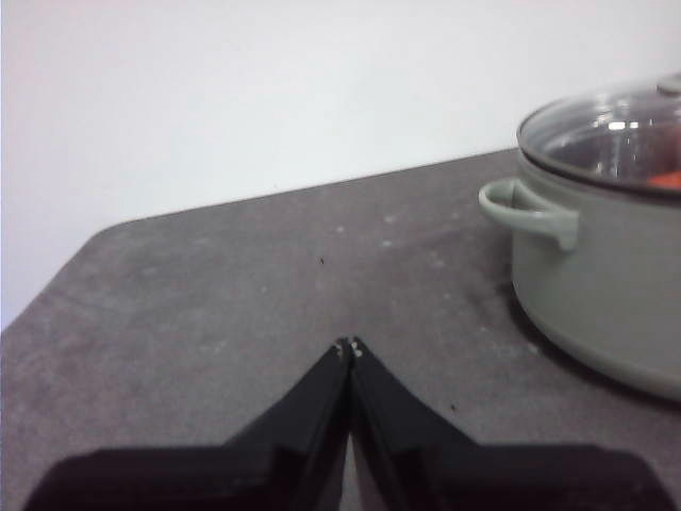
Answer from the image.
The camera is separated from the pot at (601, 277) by 0.276 m.
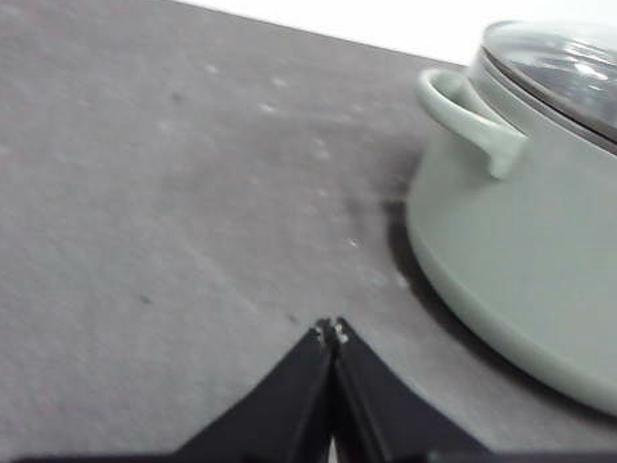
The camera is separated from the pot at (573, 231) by 0.266 m.
